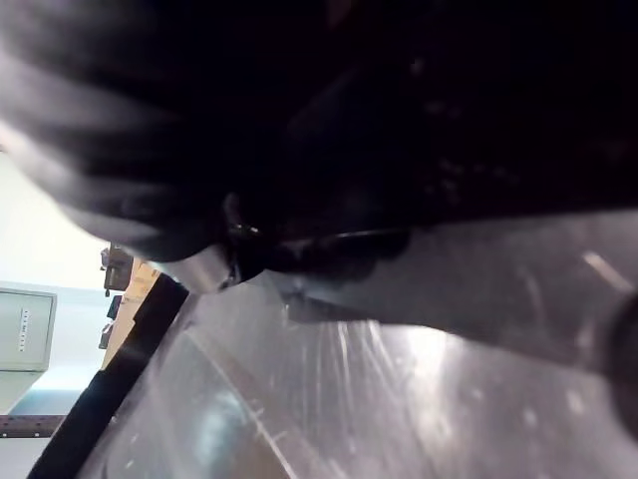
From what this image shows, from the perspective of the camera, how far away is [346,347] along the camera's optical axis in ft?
0.28

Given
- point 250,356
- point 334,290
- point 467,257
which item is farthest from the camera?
point 250,356

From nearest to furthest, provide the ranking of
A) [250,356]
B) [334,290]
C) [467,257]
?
[467,257], [334,290], [250,356]

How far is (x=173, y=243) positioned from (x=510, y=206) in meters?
0.07

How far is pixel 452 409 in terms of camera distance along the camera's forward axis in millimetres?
61

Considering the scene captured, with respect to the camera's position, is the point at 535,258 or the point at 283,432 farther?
the point at 283,432

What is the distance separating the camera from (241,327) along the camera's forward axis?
4.88 inches

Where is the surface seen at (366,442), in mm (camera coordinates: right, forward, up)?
(14, 72, -43)

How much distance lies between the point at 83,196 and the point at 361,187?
0.06 m

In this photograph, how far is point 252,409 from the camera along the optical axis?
0.10 meters

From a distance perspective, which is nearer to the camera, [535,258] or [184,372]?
[535,258]

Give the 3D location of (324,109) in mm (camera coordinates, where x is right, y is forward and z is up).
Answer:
(5, 77, 35)

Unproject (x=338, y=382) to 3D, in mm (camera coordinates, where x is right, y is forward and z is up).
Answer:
(9, 83, -34)

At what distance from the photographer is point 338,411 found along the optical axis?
0.262 ft

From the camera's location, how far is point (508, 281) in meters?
0.06

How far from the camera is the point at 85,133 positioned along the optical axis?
0.05 metres

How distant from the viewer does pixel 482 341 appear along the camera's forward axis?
61 mm

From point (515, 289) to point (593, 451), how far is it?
1.06 inches

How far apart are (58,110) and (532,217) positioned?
84 millimetres

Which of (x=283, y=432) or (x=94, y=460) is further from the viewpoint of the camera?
(x=94, y=460)

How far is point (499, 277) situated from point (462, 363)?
1.9 centimetres

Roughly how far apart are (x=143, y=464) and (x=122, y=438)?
0.04 m

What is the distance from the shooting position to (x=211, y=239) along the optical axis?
76 mm
